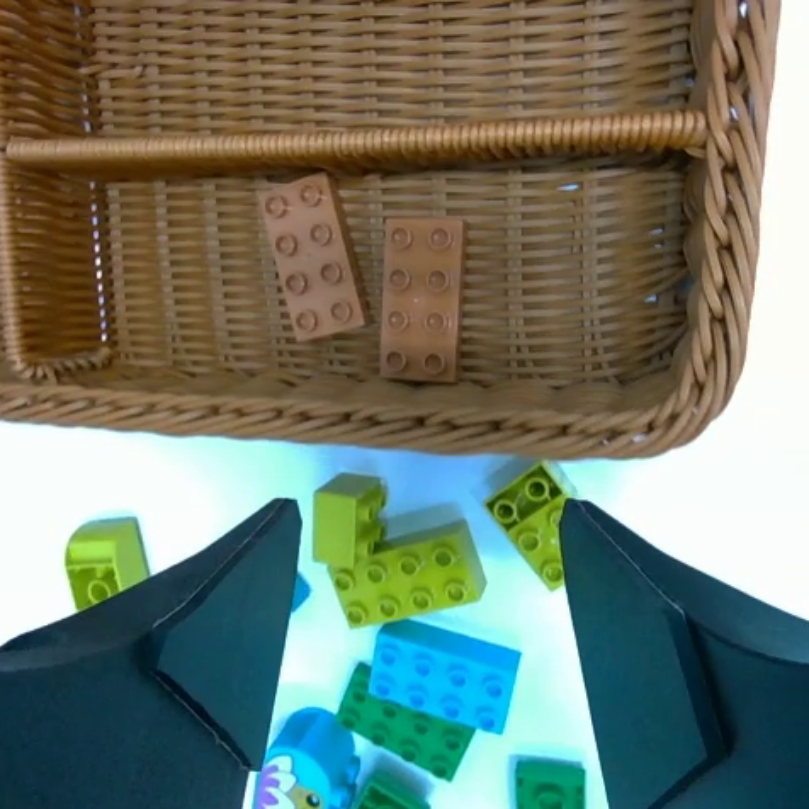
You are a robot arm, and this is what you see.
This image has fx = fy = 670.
Operator: Which half of the picture would contain the lime green brick seen at (106, 553), left or right, after a flip that keeps the left and right edges where they are?
Robot: Left
Operator: Someone directly behind the camera, looking where it looks, wants to face the lime green brick seen at (106, 553). Should they turn right or left?
Robot: Left
